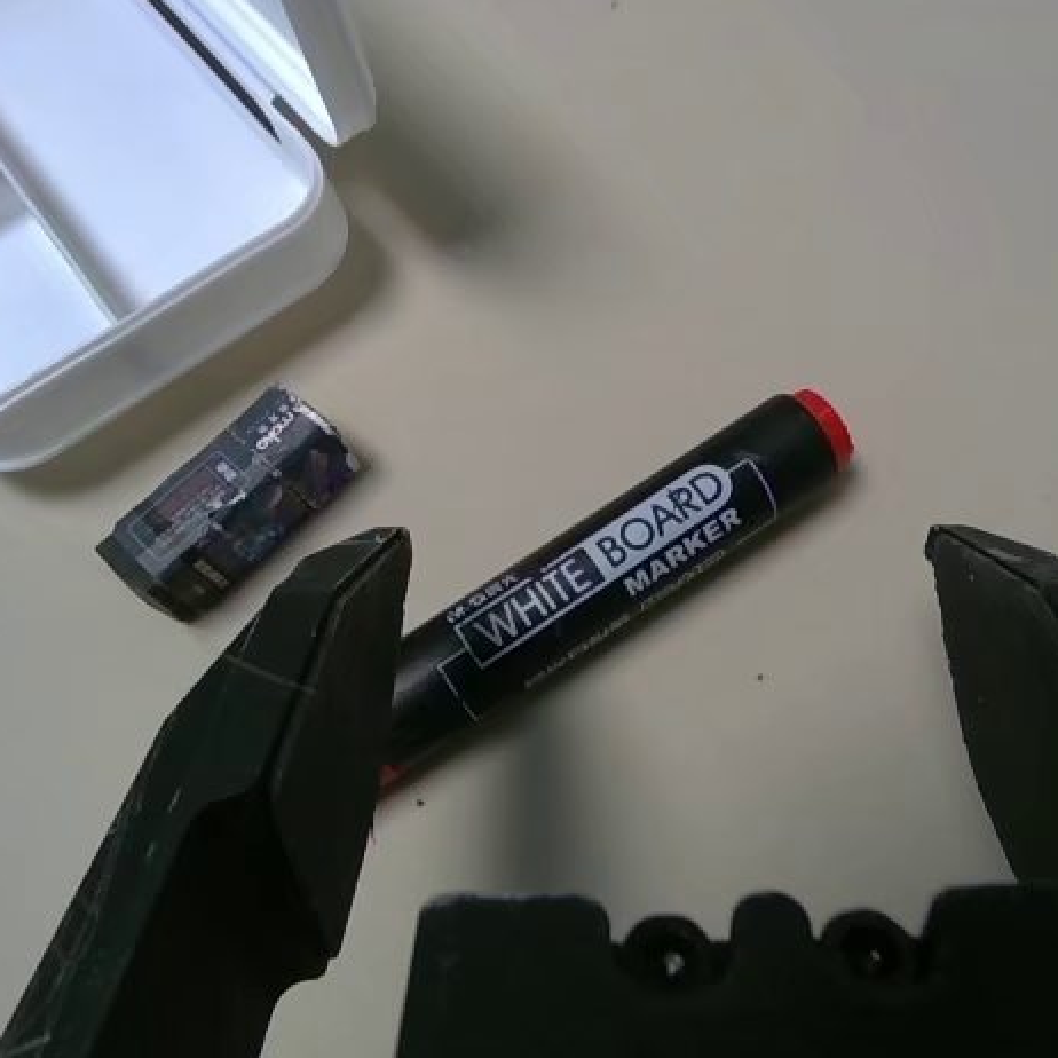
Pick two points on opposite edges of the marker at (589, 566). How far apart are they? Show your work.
Physical size ≈ 1.8 cm
Endpoints: (566, 531), (629, 624)
Apparent size = √((629 - 566)² + (624 - 531)²) = 112 px
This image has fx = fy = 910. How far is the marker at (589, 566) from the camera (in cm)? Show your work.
Distance from the camera = focal length · physical size / apparent size = 910 · 1.8 / 112 = 14.6 cm
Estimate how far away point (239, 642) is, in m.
0.093
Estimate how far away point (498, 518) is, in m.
0.164
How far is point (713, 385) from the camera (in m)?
0.172
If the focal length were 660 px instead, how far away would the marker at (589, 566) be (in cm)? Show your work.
Distance from the camera = focal length · physical size / apparent size = 660 · 1.8 / 112 = 10.6 cm
